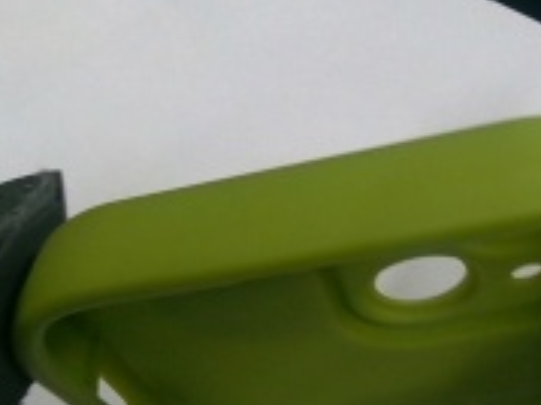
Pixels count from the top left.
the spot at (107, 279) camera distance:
73mm
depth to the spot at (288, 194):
74mm
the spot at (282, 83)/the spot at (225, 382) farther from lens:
The spot at (282, 83)
